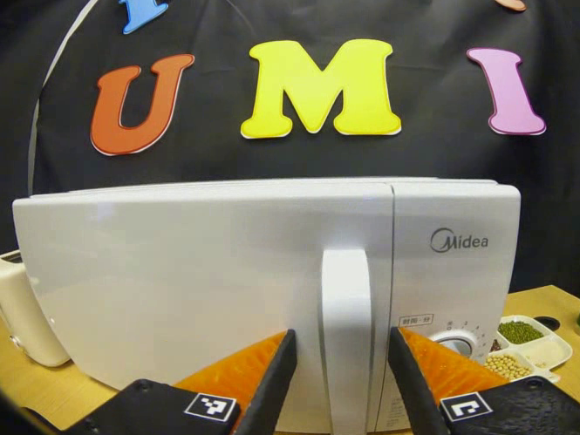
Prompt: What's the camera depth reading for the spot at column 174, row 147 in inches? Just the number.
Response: 23.2

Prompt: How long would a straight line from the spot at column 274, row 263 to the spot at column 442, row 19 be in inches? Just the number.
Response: 29.7

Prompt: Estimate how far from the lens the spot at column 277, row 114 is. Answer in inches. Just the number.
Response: 21.8

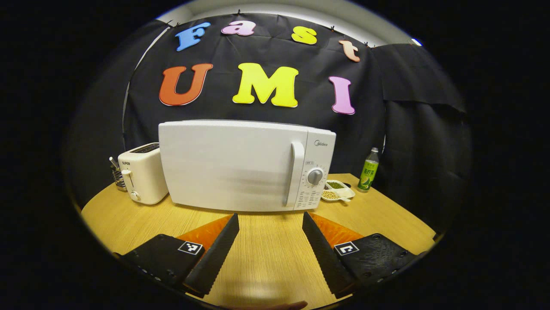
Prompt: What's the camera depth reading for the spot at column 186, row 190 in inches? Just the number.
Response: 10.8

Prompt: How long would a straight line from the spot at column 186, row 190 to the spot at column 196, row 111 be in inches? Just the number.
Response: 20.1

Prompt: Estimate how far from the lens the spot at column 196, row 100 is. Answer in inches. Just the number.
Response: 22.4

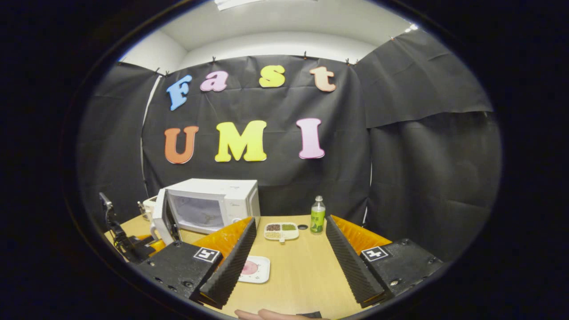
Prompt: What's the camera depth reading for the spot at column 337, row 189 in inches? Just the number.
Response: 34.5

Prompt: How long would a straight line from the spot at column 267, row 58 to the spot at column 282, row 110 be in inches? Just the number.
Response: 23.6

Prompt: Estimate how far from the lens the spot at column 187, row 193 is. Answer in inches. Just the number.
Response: 18.6

